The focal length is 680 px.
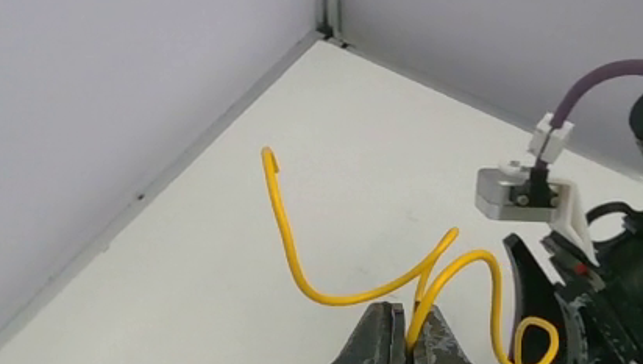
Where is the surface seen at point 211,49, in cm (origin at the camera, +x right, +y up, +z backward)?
(-12.0, 14.8, -80.5)

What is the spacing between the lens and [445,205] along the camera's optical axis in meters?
0.760

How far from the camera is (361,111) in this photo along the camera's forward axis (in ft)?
2.833

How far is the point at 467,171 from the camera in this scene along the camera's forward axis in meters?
0.791

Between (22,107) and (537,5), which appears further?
(537,5)

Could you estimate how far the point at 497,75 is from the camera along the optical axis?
0.864 metres

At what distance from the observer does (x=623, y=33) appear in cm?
71.9

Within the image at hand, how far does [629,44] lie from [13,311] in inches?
27.85

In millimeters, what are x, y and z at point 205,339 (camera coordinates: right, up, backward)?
(-111, -157, -672)

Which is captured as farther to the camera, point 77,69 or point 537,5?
point 537,5

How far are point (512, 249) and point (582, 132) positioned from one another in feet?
1.467

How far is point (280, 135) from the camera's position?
844mm

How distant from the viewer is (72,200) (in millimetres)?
718

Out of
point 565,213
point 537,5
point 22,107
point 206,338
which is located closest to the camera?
point 565,213

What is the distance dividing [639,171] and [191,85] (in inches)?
21.25

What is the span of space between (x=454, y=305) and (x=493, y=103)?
0.336m

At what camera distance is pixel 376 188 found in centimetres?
78.1

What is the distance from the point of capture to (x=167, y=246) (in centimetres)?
74.8

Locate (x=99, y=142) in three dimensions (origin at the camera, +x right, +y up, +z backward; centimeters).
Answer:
(-21.8, 3.6, -71.6)

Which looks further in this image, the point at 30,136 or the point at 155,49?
the point at 155,49

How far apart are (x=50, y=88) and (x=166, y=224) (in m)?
0.196

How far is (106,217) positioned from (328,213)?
24.0cm

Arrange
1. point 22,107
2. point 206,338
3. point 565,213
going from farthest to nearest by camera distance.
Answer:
point 206,338
point 22,107
point 565,213
